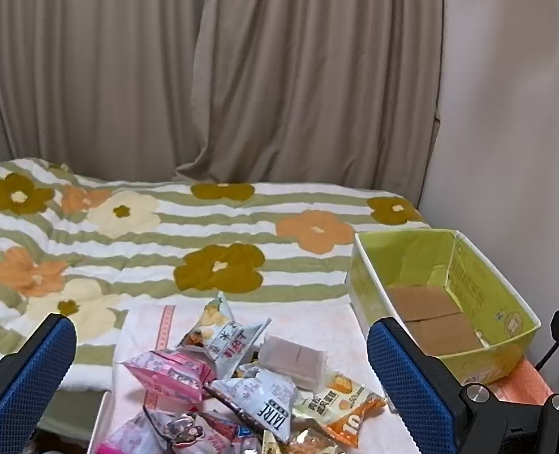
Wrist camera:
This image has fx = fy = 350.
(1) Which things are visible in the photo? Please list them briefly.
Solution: Curtains, quilt, box, packaged items, cloth, gripper jaws
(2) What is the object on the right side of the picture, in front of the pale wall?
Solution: It is an open cardboard box with yellow-green sides.
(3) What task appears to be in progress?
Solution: The gripper appears to be about to pick up packaged items, possibly to place them in the open box.
(4) What's the range from the camera to the green-striped flowered quilt @ 138,236 (metres)?
Solution: 1.14
(5) Can you tell how far the spot at pixel 319,146 is from the camera (metres)?
Solution: 1.65
